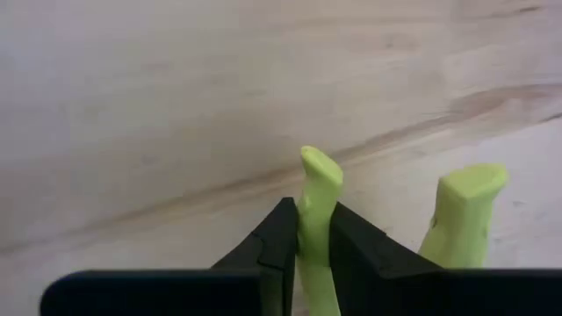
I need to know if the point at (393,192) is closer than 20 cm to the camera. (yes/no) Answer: Yes
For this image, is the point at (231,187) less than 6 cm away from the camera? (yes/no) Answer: No
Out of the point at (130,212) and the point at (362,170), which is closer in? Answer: The point at (130,212)
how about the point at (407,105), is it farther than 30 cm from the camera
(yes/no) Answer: No
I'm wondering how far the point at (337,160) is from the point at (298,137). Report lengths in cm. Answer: 2.6 cm
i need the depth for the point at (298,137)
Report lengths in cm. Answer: 15.1 cm
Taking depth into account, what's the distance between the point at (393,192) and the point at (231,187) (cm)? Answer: 9.5 cm
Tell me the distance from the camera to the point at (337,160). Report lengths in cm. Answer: 15.7 cm
